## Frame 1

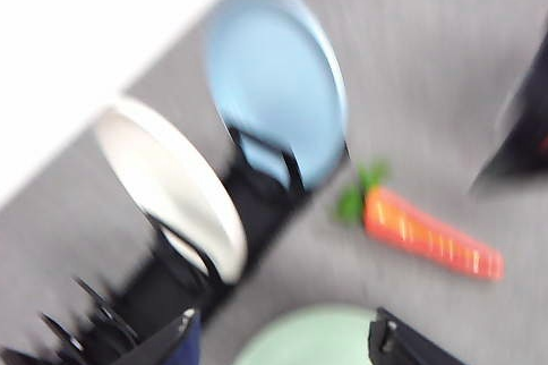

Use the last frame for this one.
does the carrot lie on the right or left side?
right

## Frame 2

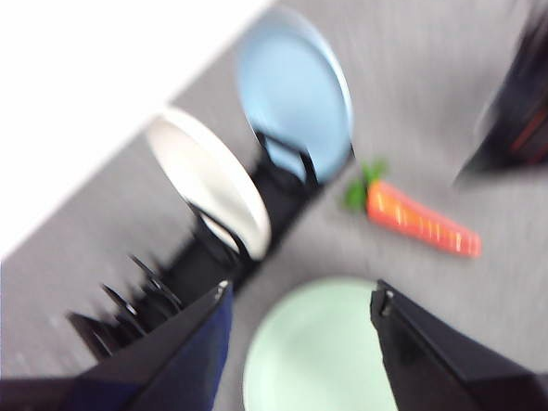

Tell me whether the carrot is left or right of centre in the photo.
right

